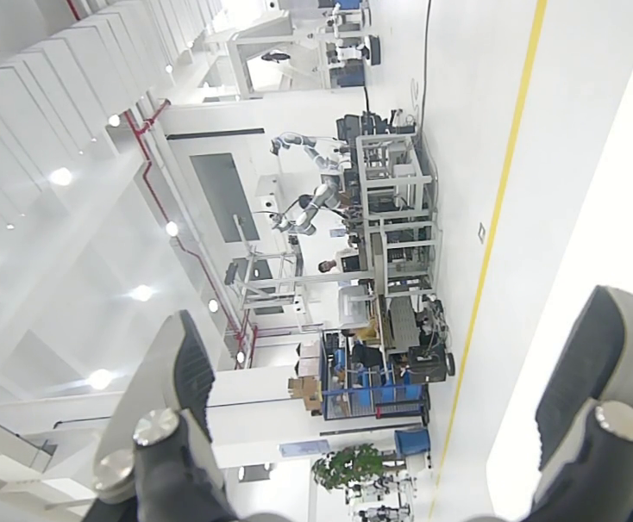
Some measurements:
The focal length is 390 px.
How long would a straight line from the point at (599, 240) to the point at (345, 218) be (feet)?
13.1 feet.
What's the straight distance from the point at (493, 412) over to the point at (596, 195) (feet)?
9.3 feet.
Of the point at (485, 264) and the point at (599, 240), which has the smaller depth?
The point at (599, 240).
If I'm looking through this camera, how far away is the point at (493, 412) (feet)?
8.7 feet.
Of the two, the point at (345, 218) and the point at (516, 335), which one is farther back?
The point at (345, 218).
